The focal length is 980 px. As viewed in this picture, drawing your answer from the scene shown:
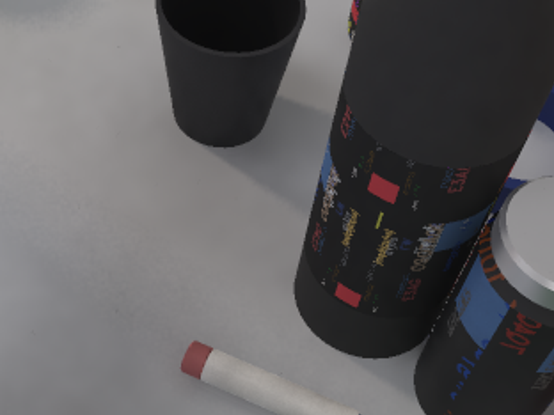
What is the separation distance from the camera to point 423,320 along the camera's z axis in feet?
1.534

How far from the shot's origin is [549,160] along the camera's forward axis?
580mm

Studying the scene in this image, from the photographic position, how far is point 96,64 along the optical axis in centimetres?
58.6

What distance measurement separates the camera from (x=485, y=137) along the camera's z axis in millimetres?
356

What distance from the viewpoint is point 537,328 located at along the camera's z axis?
0.374 meters

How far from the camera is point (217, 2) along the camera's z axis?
1.803 feet

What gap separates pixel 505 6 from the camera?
32.3 centimetres
